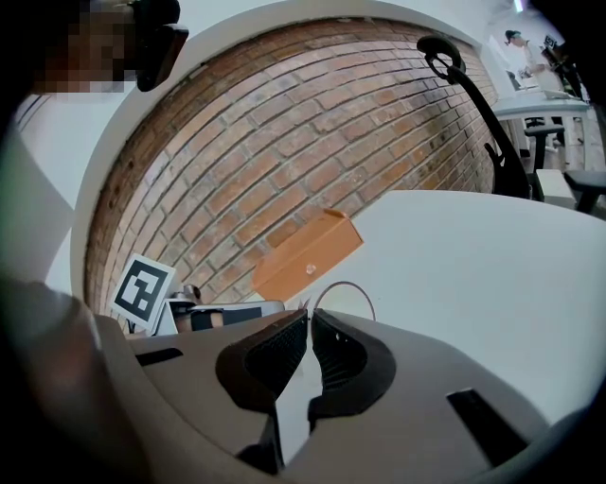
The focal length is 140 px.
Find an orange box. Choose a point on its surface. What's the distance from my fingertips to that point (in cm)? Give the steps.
Where the fingertips would meet: at (298, 307), depth ≈ 10.7 cm
Orange box: at (309, 255), depth ≈ 27.6 cm
Ahead = object depth − fingertip depth = 27.6 − 10.7 = 16.9 cm
Right of the fingertips ≈ 1.0 cm
Down from the fingertips ≈ -2.4 cm
Straight-line distance = √(ahead² + right² + down²) = √(16.9² + 1.0² + (-2.4)²) = 17.1 cm
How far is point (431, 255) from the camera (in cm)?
16.0
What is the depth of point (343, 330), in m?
0.07
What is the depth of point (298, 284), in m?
0.29
